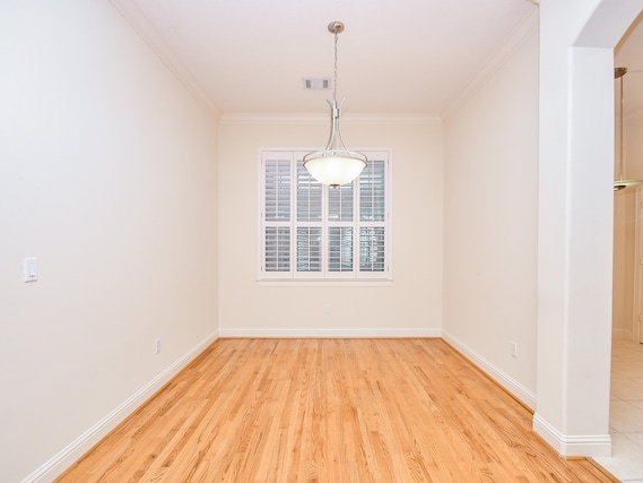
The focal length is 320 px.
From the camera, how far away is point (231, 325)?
14.5 feet

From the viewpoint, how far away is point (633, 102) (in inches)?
153

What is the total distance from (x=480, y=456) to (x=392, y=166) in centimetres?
341

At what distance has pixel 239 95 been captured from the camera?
381 cm

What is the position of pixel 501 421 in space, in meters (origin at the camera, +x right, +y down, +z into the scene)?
(1.29, 1.29, 2.27)

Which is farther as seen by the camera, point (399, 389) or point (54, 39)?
point (399, 389)

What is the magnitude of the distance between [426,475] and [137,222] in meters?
2.58

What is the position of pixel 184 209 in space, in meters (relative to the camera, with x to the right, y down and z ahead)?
(-1.41, -0.33, 3.38)

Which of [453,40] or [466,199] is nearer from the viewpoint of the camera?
[453,40]

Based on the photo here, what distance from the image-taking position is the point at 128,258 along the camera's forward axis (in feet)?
7.95

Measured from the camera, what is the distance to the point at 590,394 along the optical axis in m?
1.84

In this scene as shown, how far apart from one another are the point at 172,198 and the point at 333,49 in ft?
6.62

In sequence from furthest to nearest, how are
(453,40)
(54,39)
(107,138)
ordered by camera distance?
(453,40)
(107,138)
(54,39)

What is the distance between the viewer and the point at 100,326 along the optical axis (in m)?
2.12

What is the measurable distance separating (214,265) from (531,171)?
3633mm

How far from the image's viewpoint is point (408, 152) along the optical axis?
173 inches

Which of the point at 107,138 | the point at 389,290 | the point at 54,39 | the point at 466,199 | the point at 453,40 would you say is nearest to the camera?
the point at 54,39

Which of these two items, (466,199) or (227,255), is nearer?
(466,199)

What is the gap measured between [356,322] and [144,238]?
2840 millimetres

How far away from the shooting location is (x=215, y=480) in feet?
5.70

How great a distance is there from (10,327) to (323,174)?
195 centimetres

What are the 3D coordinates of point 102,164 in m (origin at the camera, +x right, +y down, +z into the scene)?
(-1.43, -0.50, 2.16)

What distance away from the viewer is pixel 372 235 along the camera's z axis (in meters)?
4.45
